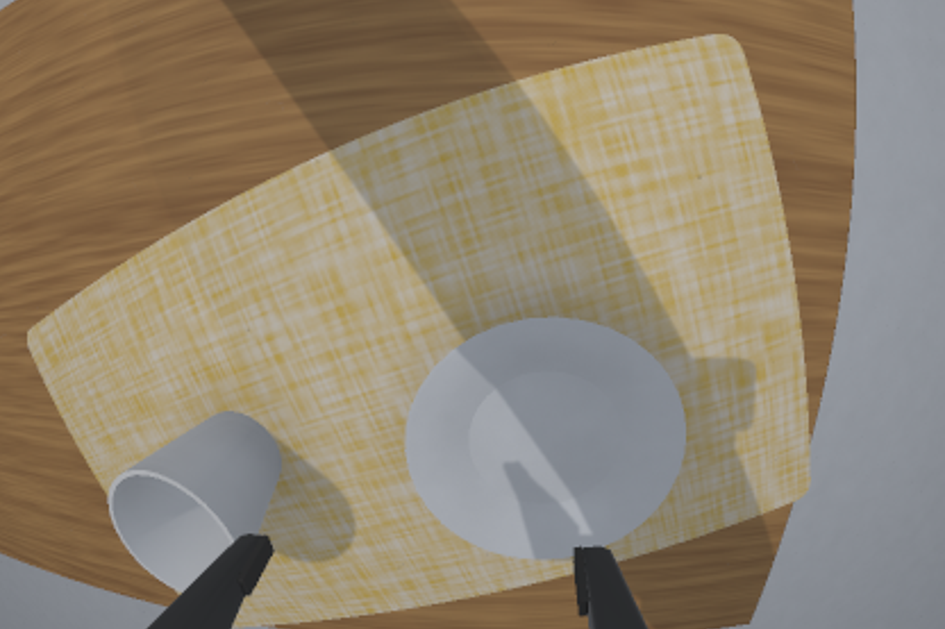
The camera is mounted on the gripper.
Input: Point 289,557 is the target. How far do I shift sideways and vertically to align?
1: 14.5 centimeters to the left, 17.5 centimeters up
2: 14.5 centimeters to the right, 17.5 centimeters up
3: 14.5 centimeters to the right, 17.5 centimeters down
4: 14.5 centimeters to the left, 17.5 centimeters down
Output: 4: 14.5 centimeters to the left, 17.5 centimeters down
Input: Which is closer, point 119,196 or the plate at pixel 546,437, to the gripper fingertips?
1: the plate
2: point 119,196
Output: 1: the plate
Input: In the wrist view, how should the gripper be shifted to sit in line with point 589,241?
1: 5.9 centimeters to the left, 4.3 centimeters up
2: 5.9 centimeters to the right, 4.3 centimeters down
3: 5.9 centimeters to the right, 4.3 centimeters up
4: 5.9 centimeters to the left, 4.3 centimeters down
Output: 3: 5.9 centimeters to the right, 4.3 centimeters up
Input: What lateral offset do the fingertips have to make up to be aligned with the cup?
1: 13.2 centimeters to the left
2: 13.2 centimeters to the right
Output: 1: 13.2 centimeters to the left
Input: Along the approach direction, how far is the cup past the fingertips?
1: 5.8 centimeters
2: 9.9 centimeters
Output: 2: 9.9 centimeters
Input: Point 589,241: how far in front of the fingers, along the direction the hand points?
1: 17.3 centimeters
2: 4.1 centimeters
3: 10.7 centimeters
4: 6.6 centimeters
Output: 1: 17.3 centimeters
